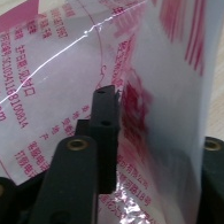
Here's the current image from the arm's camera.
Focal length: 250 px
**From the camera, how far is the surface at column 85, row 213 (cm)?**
5.2 cm.

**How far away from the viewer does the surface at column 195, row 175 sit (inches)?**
2.6 in.

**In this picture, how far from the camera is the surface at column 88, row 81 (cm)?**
13.3 cm.

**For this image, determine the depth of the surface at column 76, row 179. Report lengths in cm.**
6.2 cm.

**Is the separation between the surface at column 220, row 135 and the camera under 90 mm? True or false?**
False.

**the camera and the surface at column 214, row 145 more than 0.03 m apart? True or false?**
True.

